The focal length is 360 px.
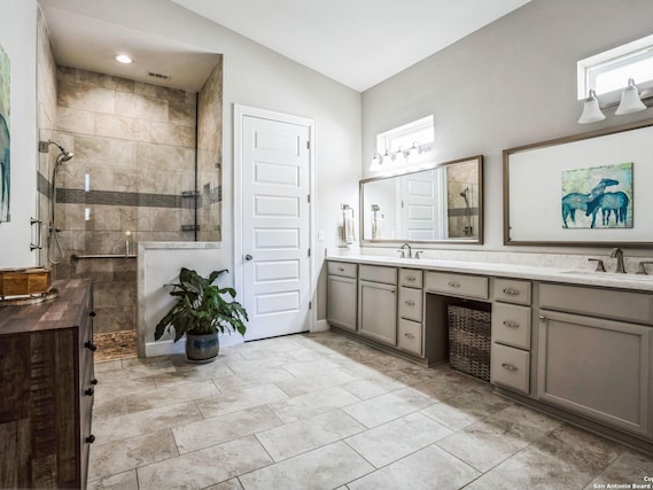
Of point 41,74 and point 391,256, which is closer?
point 41,74

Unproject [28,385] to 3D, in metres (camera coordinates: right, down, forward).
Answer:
(-0.86, 0.40, 1.04)

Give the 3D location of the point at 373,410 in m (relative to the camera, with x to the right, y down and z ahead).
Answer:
(0.30, 1.06, 2.33)

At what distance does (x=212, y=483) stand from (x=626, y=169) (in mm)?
2996

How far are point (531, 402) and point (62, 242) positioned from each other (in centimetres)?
439

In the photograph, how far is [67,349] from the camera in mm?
1086

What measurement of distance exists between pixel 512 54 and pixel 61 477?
12.5ft

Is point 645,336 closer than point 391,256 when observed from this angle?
Yes

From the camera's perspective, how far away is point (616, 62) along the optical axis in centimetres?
250

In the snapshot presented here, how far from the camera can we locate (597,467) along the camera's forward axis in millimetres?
1758

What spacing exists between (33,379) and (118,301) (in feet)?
11.4

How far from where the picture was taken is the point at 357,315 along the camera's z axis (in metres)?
3.81

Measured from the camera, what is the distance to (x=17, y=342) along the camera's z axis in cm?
104

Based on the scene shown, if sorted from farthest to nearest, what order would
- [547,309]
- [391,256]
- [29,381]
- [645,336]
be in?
[391,256], [547,309], [645,336], [29,381]

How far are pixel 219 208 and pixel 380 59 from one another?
2.34 m

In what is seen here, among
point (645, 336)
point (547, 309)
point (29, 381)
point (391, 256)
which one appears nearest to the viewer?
point (29, 381)

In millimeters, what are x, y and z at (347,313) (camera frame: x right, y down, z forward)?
(227, 754, 3966)

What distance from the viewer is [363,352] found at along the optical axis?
349 cm

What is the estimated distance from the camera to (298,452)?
1.87 metres

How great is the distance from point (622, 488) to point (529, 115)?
250 cm

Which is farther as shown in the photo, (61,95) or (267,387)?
(61,95)

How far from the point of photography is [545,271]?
2.40m

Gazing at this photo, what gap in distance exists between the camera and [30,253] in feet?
8.29
